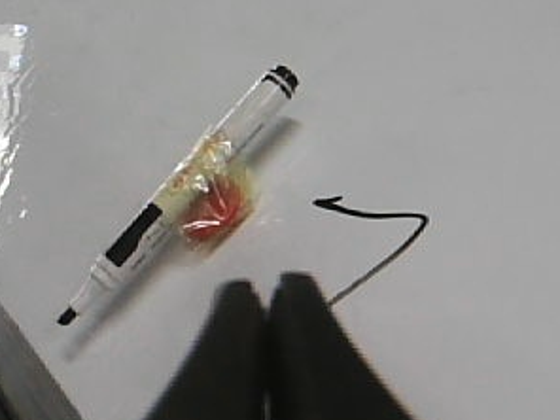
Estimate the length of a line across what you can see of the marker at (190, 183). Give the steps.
Real size ~ 14.1 cm
Opposite edges: (65, 325), (289, 71)
Size in the image = sqrt((289 - 65)**2 + (325 - 71)**2) = 339 px
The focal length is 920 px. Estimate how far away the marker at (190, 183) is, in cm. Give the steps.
Depth = focal length * real size / size in the image = 920 * 14.1 / 339 = 38.3 cm
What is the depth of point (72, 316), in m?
0.383
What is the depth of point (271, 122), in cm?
42.4
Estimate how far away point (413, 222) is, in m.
0.337
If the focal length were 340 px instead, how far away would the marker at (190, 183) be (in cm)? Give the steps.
Depth = focal length * real size / size in the image = 340 * 14.1 / 339 = 14.1 cm
